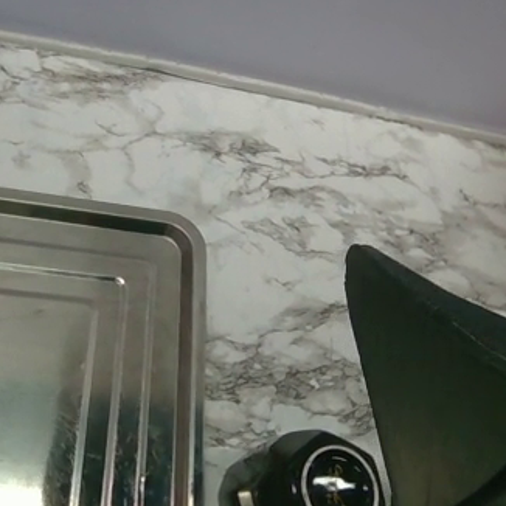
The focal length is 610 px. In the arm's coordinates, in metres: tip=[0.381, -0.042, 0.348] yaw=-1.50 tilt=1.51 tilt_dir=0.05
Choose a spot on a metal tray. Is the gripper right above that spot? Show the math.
Metal tray: pixel (73, 446)
Where the gripper would land: (61, 492)
Offset right in the image ≈ 0.005 m
Offset up in the image ≈ 0.030 m
Image right, in the arm's axes = (cos(yaw), sin(yaw)) = (cos(-1.50), sin(-1.50)) = (0.071, -0.997)
Image up, in the arm's axes = (-sin(yaw), cos(yaw)) = (0.997, 0.071)
Move = offset right * image right + offset up * image up = 0.005 * (0.071, -0.997) + 0.030 * (0.997, 0.071) = (0.030, -0.003) m
Goal = tip + move = (0.381, -0.042) + (0.030, -0.003) = (0.411, -0.045) m
Distance to move = sqrt(0.030^2 + (-0.003)^2) = 0.030 m
Lined up (within 0.02 m)? 0.030 >= 0.02, so no
